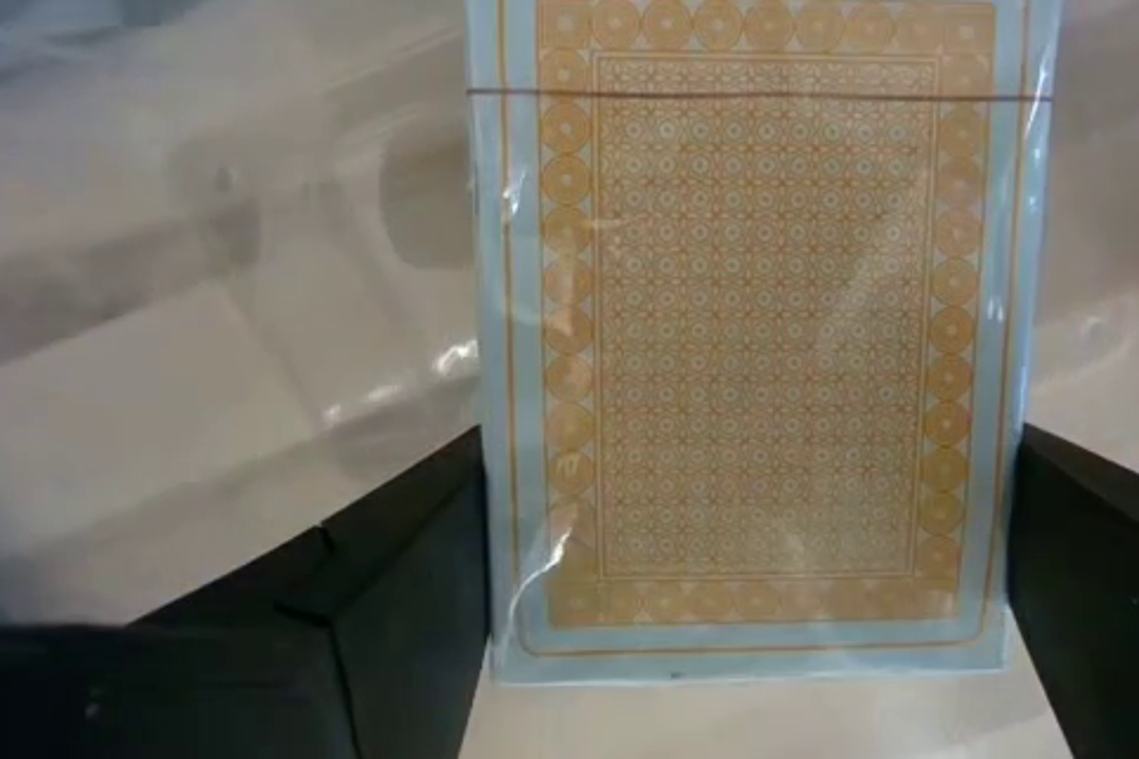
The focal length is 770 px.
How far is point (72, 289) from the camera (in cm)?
17.0
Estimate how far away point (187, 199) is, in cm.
16.6
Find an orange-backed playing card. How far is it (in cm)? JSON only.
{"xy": [759, 289], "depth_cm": 8.8}
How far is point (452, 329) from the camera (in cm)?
18.3
